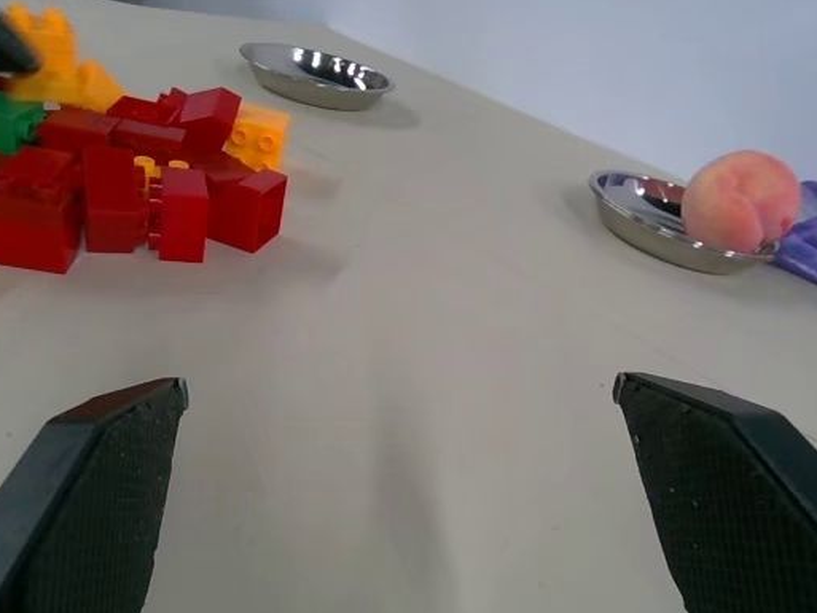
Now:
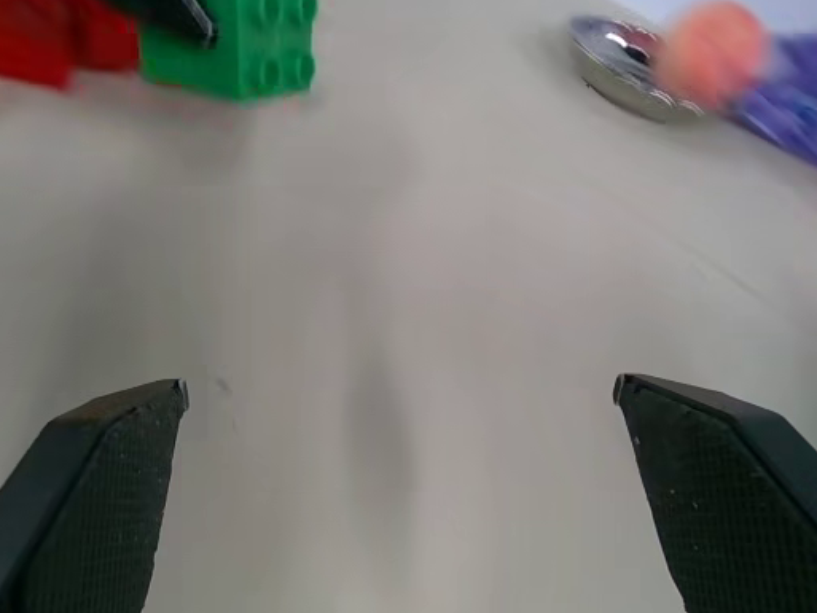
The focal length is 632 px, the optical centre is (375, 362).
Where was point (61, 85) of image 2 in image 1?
[61, 268]
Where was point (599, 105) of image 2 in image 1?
[633, 258]
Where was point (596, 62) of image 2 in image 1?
[621, 214]
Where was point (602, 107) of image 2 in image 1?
[636, 259]
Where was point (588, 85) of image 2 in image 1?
[618, 237]
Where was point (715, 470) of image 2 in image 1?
on the gripper
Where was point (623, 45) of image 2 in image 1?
[649, 197]
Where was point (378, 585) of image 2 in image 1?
out of view
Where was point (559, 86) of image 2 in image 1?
[589, 241]
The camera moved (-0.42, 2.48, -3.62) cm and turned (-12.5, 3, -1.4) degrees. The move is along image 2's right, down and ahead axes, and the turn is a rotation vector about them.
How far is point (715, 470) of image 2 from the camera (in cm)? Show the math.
Same point in image 1: it moves with the camera, so can't triangulate
Depth ~ 7.5 cm
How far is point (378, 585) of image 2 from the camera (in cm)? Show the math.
Same point in image 1: out of view, so can't triangulate
Depth ~ 16.6 cm
